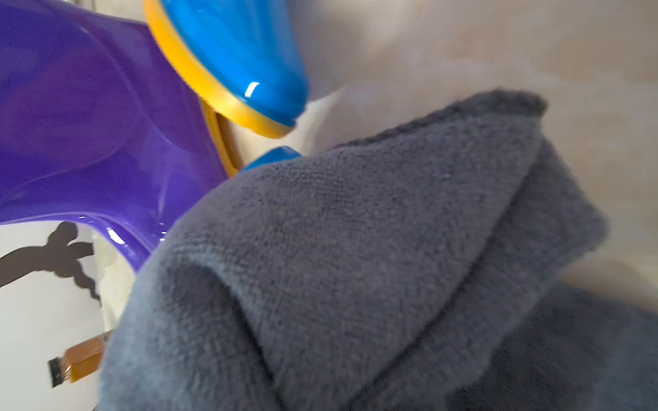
Using depth, how far is the spot at (85, 355) from the spot at (210, 163)? Answer in metres. Return JSON. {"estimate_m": 0.506}
What distance is the spot at (49, 289) from the camera at? Answer in metres. Return JSON. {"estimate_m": 0.557}
In this image, which is closer: the spot at (85, 355) or the spot at (210, 163)? Return JSON. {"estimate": "spot at (210, 163)"}
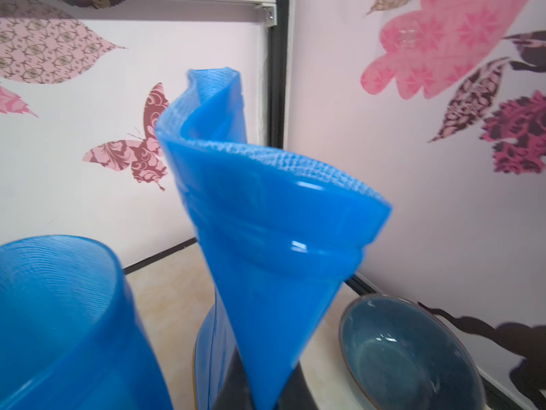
Using depth, how far is the spot at (100, 37) from the spot at (420, 311)? Answer in metres. Return JSON. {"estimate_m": 0.579}
What distance is the spot at (100, 37) from the camera at? Answer in metres. Return JSON. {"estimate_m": 0.318}
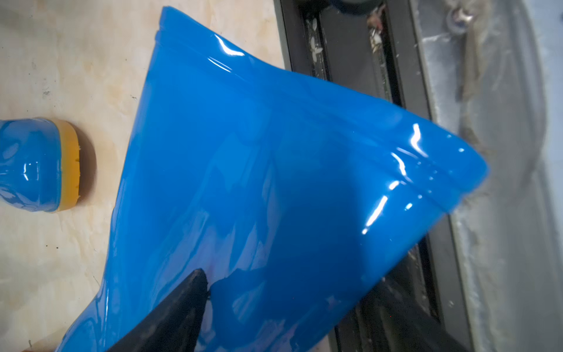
Using depth, how far is the spot at (383, 60) from the spot at (49, 110)? Answer in metres. Return JSON. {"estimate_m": 0.322}
What distance is the spot at (49, 110) from the camera at? Answer in metres. Return JSON. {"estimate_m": 0.212}
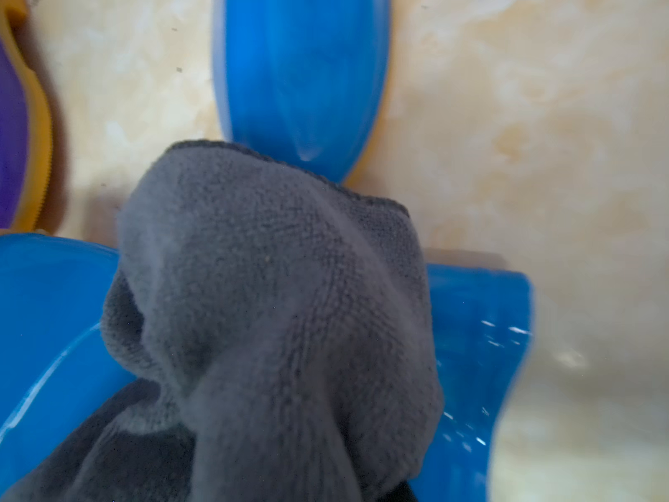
Using depth, how far is the spot at (477, 188) from the spot at (262, 54)? Answer in metres. Return JSON. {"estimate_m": 0.106}
What distance is the spot at (262, 54) from the camera at? Answer in metres. Return JSON. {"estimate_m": 0.117}
